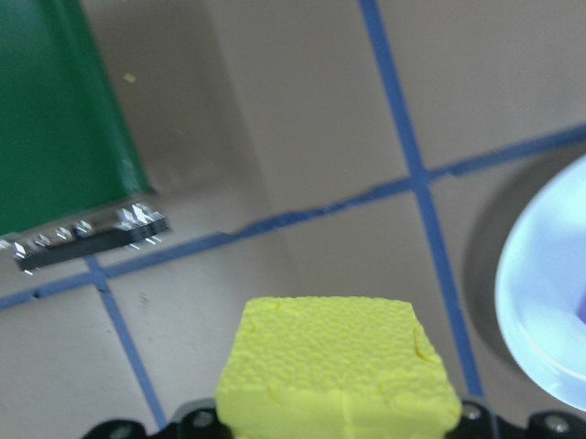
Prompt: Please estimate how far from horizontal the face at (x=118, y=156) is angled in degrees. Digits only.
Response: 28

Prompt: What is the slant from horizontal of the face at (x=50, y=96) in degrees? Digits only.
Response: 7

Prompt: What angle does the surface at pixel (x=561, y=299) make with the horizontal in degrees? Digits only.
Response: 1

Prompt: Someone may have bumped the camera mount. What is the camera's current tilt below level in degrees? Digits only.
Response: 73

